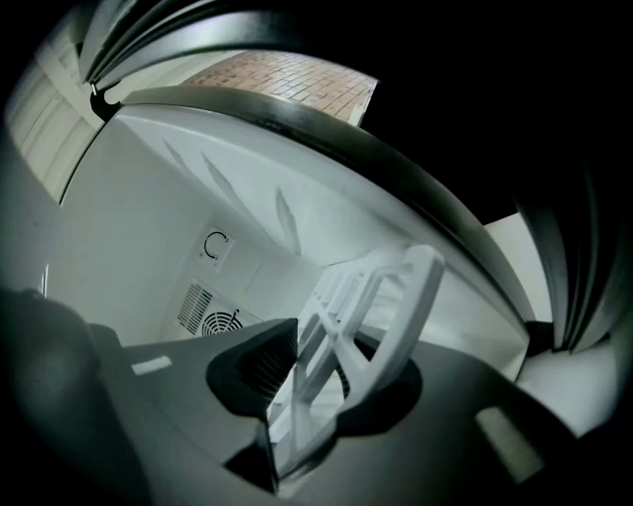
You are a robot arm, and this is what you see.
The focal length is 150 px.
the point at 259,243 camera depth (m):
0.24
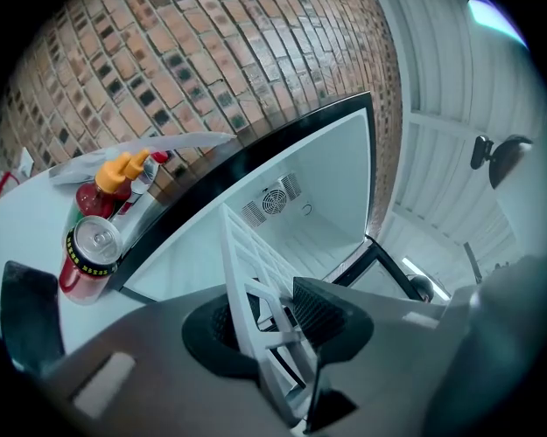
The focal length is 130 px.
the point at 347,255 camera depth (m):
0.37
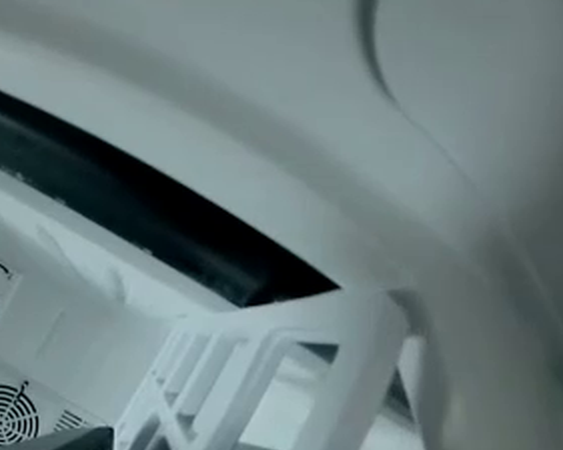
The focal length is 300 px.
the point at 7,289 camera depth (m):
0.22
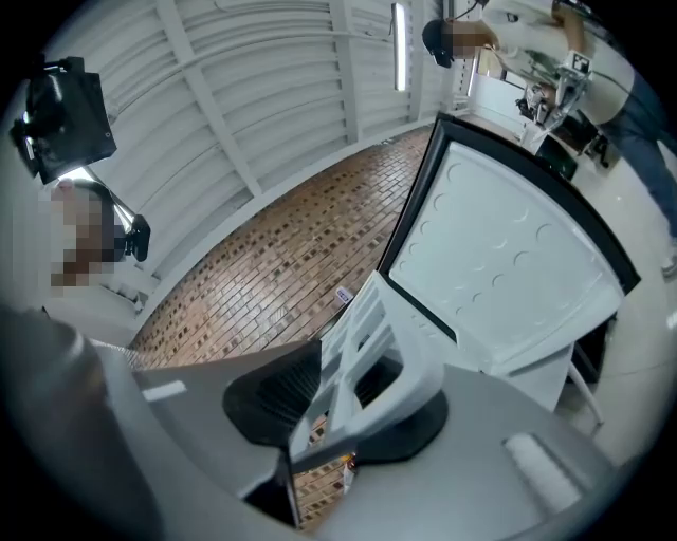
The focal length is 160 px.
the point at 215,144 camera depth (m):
1.02
